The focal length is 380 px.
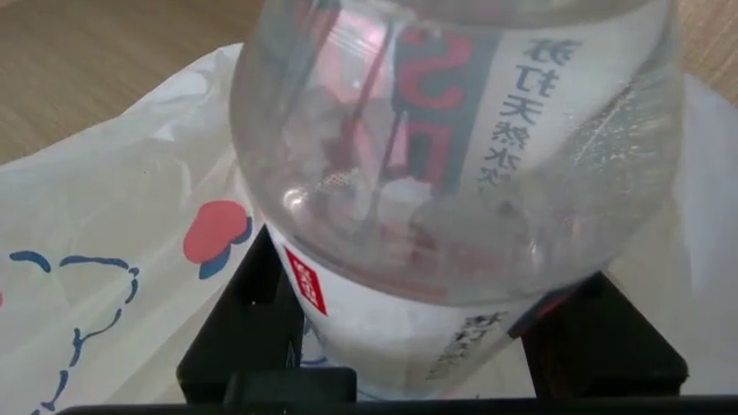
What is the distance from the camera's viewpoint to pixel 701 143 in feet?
0.656

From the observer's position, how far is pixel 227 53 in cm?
23.5

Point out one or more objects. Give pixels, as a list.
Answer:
- bag (127, 265)
- bottle (462, 173)

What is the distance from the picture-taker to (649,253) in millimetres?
175

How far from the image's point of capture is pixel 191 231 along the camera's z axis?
166 millimetres

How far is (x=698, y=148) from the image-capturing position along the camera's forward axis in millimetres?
200

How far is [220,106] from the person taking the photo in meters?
0.209

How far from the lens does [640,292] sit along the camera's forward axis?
0.542 ft
